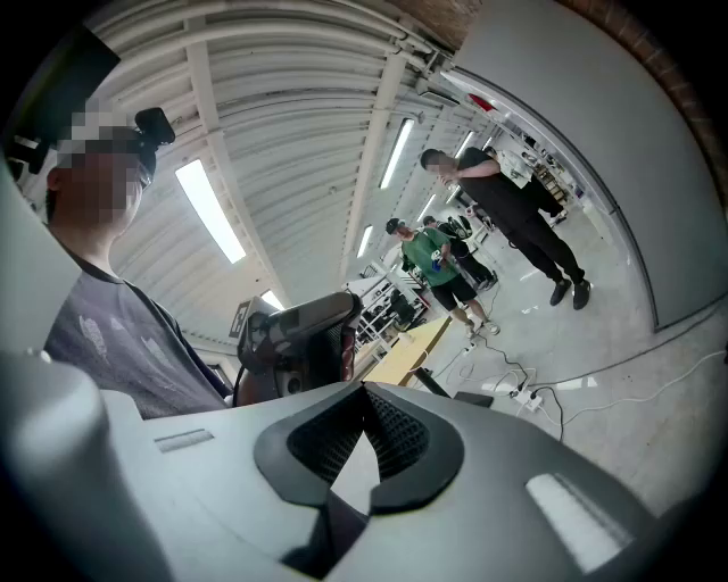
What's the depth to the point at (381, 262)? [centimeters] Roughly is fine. approximately 513 cm
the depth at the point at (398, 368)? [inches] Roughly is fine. approximately 38 in
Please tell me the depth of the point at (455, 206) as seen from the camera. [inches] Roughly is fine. approximately 184 in
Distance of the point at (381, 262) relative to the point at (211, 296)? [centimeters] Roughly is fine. approximately 429 cm
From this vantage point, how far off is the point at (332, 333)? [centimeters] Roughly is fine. approximately 21 cm
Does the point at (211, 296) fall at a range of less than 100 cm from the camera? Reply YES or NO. NO
